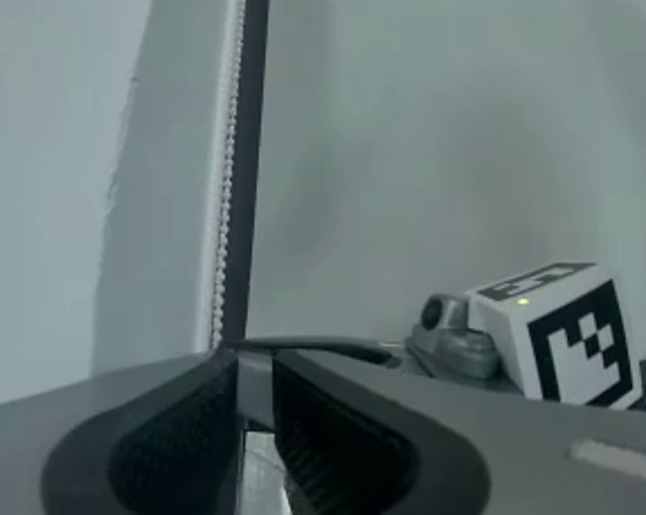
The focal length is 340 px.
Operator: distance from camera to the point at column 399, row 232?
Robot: 29.1 cm.
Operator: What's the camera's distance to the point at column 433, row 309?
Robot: 20.1 cm.
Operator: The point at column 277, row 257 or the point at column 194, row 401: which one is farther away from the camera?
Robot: The point at column 277, row 257.
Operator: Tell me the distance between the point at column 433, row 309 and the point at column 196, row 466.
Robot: 15.3 cm.
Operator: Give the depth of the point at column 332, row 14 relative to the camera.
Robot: 29.4 cm.
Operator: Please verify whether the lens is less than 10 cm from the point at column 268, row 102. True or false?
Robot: False.
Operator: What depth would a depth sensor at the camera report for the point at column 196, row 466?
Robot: 8.4 cm.
